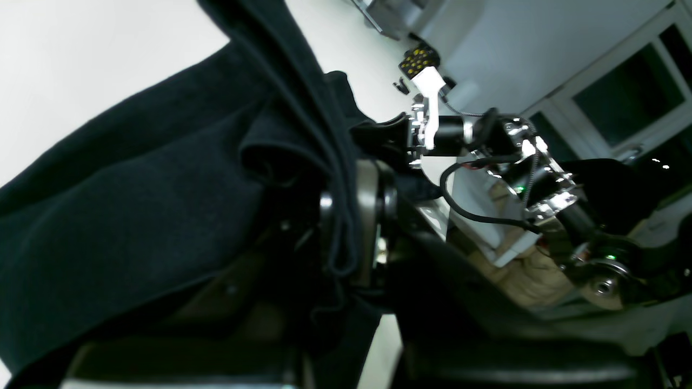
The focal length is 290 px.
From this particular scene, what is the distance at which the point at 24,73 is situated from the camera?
181mm

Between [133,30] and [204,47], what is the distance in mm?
62

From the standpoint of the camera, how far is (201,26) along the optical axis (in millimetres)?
315

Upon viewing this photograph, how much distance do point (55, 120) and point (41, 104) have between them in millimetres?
14

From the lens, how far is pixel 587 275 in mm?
355

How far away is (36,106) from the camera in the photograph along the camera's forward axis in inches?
6.95

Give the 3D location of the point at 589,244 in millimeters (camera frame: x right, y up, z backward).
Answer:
(291, -58, -358)

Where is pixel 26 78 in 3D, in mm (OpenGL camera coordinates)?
(-205, 76, -180)

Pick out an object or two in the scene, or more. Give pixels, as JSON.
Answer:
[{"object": "T-shirt", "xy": [135, 206]}]

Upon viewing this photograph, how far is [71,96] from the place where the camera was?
192 mm

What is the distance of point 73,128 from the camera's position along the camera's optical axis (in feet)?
0.602

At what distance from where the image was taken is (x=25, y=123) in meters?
0.168

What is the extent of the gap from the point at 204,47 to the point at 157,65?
0.065 metres

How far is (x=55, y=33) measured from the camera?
206mm

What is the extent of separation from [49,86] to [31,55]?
27mm
